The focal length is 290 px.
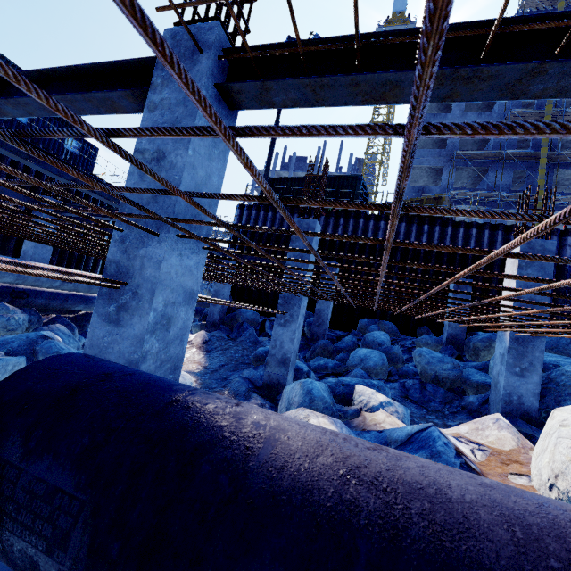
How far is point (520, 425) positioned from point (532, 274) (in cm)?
296

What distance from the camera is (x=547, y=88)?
6.75 ft

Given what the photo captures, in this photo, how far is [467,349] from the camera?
10.1 m

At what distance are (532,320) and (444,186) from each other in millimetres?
29978

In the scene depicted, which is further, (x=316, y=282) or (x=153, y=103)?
(x=316, y=282)

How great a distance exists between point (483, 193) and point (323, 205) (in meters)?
31.7

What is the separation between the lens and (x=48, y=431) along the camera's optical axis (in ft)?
2.88

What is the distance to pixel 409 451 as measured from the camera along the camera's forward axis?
120 inches

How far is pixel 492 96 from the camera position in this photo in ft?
7.24

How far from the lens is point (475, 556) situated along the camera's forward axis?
600 millimetres

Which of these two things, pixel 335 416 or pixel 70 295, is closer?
pixel 335 416

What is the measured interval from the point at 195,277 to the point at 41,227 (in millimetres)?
2353

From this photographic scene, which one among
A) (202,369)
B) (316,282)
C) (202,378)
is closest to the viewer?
(316,282)

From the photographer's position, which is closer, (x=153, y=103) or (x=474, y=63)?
(x=474, y=63)

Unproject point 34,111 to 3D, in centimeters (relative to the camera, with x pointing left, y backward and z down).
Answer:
(329, -374, -227)

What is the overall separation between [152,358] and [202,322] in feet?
39.5

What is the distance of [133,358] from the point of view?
2330mm

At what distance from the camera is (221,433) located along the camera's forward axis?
0.85 metres

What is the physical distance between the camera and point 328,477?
741 millimetres

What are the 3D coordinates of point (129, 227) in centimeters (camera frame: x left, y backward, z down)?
(138, -254, -52)

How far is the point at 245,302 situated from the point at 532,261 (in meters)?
12.3

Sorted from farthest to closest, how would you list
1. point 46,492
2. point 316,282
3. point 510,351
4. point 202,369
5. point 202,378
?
point 202,369 > point 202,378 > point 510,351 > point 316,282 > point 46,492

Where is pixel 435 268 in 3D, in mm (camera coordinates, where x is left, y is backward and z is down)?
(-982, -1865, -114)
